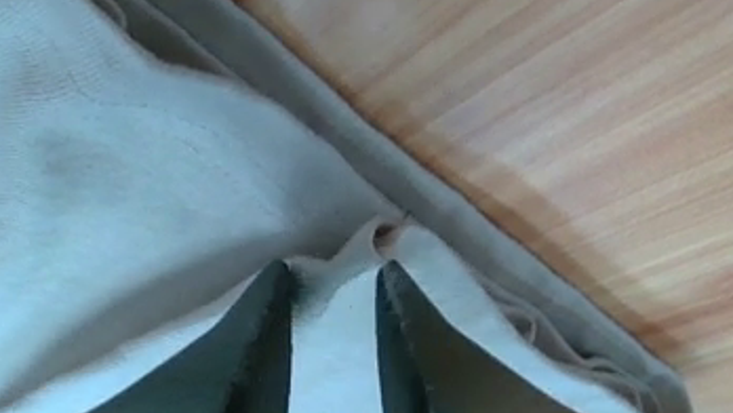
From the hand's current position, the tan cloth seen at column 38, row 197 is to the left.
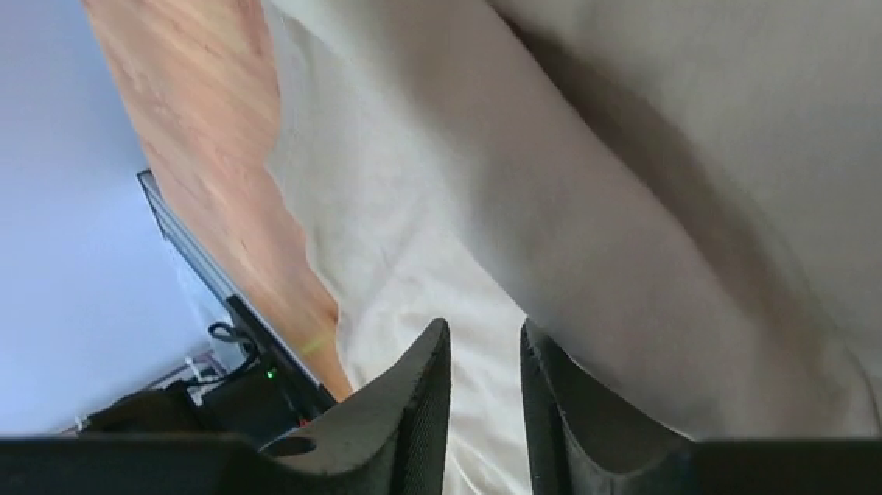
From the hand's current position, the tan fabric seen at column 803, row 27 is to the right.
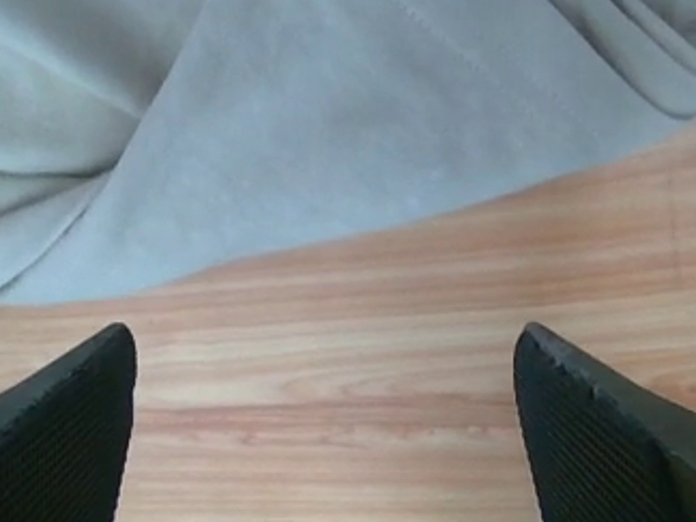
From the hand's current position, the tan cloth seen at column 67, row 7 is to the left.
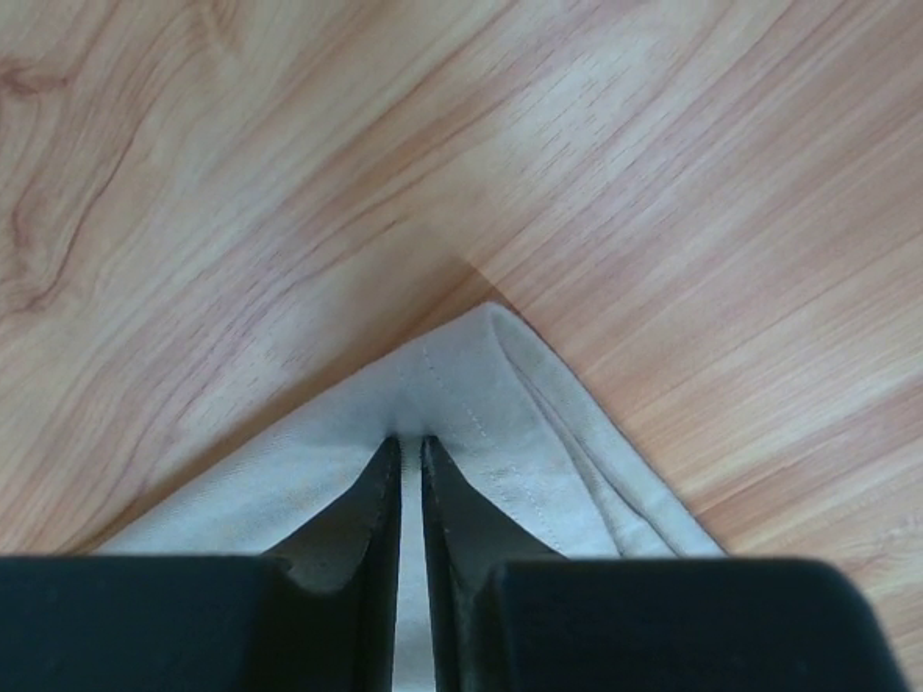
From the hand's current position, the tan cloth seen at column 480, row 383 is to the right.
